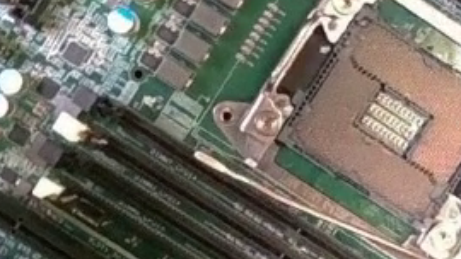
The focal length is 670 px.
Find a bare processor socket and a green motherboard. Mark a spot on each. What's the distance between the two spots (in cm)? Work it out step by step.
Bare processor socket: at (391, 115), depth ≈ 22.3 cm
Green motherboard: at (118, 200), depth ≈ 22.5 cm
Difference in the image plane ≈ 9.5 cm
Depth difference = 22.5 − 22.3 = 0.2 cm
Straight-line distance = √(difference in the image plane² + depth difference²) = √(9.5² + 0.2²) = 9.5 cm
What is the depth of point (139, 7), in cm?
22.2
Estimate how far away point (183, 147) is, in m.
0.221
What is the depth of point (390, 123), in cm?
22.3
